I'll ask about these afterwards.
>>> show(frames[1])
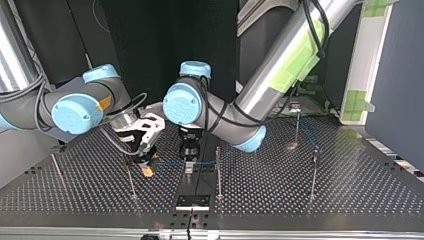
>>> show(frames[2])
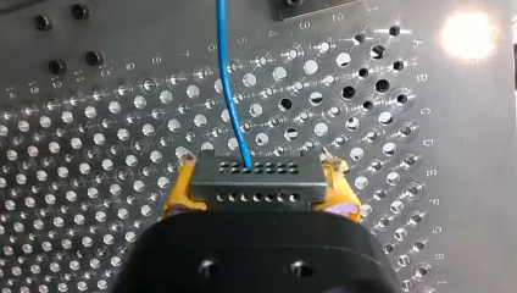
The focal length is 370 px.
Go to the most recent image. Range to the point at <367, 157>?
The point at <367, 157> sits about 261mm away.

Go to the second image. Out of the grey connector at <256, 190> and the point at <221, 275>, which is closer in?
The point at <221, 275> is in front.

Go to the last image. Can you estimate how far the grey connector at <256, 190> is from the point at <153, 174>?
Just about 180mm.

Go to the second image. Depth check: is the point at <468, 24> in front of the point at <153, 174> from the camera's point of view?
yes

